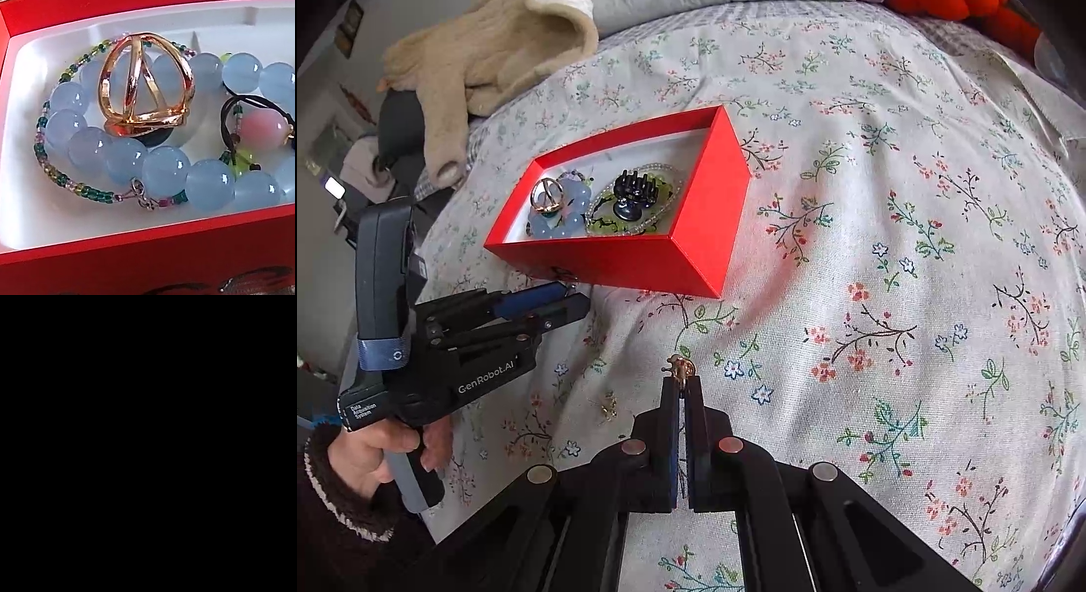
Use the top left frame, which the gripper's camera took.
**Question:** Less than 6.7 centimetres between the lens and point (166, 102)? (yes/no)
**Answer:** No

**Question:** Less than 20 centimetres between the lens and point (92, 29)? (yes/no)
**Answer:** Yes

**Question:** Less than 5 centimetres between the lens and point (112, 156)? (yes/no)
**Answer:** No

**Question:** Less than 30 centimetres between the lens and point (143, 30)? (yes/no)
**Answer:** Yes

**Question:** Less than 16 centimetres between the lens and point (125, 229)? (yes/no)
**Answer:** Yes

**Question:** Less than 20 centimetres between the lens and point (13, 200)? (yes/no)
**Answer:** Yes

